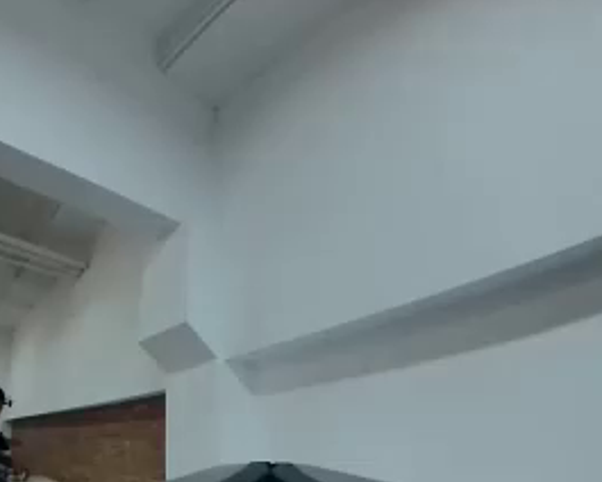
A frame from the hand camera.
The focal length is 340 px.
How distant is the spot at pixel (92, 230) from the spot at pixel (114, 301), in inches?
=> My estimate is 52.2 inches.
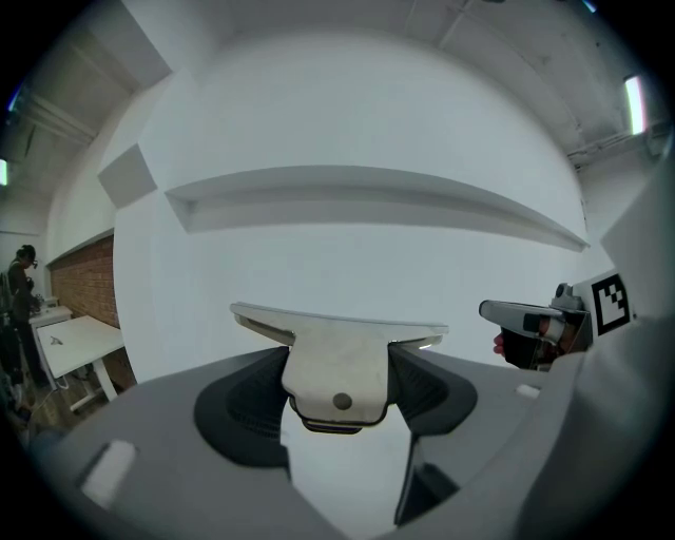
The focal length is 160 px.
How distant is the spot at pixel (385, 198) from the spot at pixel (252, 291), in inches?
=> My estimate is 25.2 inches.
